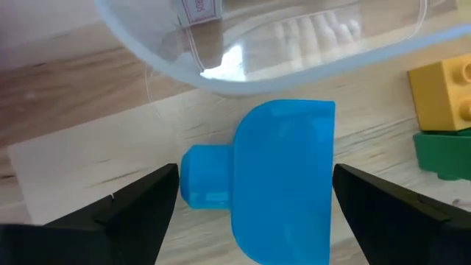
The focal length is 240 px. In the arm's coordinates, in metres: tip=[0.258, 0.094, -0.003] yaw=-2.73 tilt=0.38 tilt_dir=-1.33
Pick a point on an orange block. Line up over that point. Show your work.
Orange block: pixel (440, 80)
Spot straight below the gripper: (259, 176)
Gap right in the image ≈ 0.080 m
Gap up in the image ≈ 0.044 m
Image right, in the arm's axes = (cos(yaw), sin(yaw)) = (cos(-2.73), sin(-2.73)) = (-0.916, -0.400)
Image up, in the arm's axes = (-sin(yaw), cos(yaw)) = (0.400, -0.916)
Move = gap right × image right + gap up × image up = 0.080 × (-0.916, -0.400) + 0.044 × (0.400, -0.916) = (-0.056, -0.072) m
Goal = tip + move = (0.258, 0.094) + (-0.056, -0.072) = (0.202, 0.022) m
Distance to move = √((-0.056)² + (-0.072)²) = 0.091 m
Lined up already (within 0.02 m)? 0.091 ≥ 0.02, so no
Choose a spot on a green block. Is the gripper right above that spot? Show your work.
Green block: pixel (442, 148)
Spot straight below the gripper: (259, 176)
Gap right in the image ≈ 0.084 m
Gap up in the image ≈ 0.013 m
Image right, in the arm's axes = (cos(yaw), sin(yaw)) = (cos(-2.73), sin(-2.73)) = (-0.916, -0.400)
Image up, in the arm's axes = (-sin(yaw), cos(yaw)) = (0.400, -0.916)
Move = gap right × image right + gap up × image up = 0.084 × (-0.916, -0.400) + 0.013 × (0.400, -0.916) = (-0.072, -0.046) m
Goal = tip + move = (0.258, 0.094) + (-0.072, -0.046) = (0.186, 0.048) m
Distance to move = √((-0.072)² + (-0.046)²) = 0.085 m
Lined up (within 0.02 m)? 0.085 ≥ 0.02, so no
